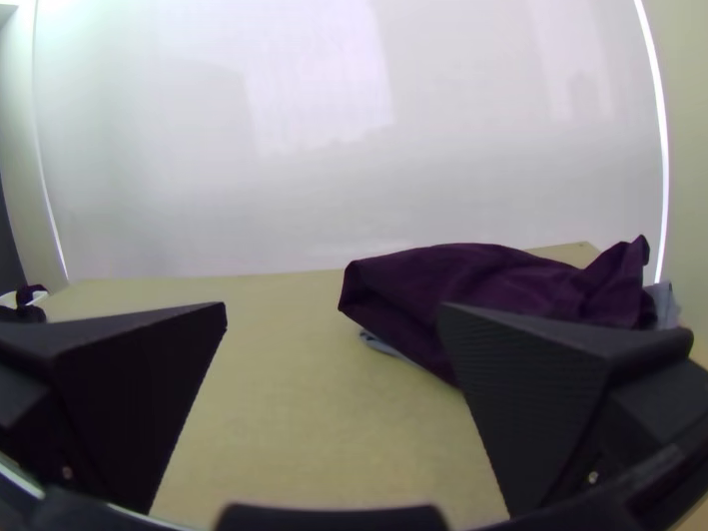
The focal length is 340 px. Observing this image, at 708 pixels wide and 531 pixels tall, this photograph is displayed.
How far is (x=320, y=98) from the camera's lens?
0.612m

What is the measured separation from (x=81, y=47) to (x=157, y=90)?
443mm

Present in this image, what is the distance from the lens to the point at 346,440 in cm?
23.9

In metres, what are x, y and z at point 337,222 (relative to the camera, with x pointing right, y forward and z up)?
(-0.034, 0.691, 0.088)

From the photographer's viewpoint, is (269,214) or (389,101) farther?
(269,214)

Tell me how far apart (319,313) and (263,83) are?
1.612 feet

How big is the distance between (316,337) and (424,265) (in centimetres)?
14.8

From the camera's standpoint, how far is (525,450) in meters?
0.062

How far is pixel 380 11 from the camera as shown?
1.724ft

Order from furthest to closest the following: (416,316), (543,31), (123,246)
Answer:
(123,246)
(543,31)
(416,316)

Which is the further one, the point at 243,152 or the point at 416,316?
the point at 243,152

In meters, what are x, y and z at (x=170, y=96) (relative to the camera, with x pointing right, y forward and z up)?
(-0.441, 0.664, 0.398)

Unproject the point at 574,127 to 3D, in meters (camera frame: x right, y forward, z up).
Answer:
(0.439, 0.531, 0.254)

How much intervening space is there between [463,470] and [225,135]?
0.732 m

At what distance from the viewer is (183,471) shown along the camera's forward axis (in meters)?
0.210

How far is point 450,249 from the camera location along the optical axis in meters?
0.371

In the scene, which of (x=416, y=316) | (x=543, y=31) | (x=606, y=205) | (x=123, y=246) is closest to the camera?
(x=416, y=316)

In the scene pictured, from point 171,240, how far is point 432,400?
30.48 inches

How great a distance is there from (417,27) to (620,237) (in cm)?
60.8

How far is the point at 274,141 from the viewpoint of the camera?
658 millimetres

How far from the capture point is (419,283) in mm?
337

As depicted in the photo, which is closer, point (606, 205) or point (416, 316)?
point (416, 316)

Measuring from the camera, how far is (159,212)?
30.59 inches
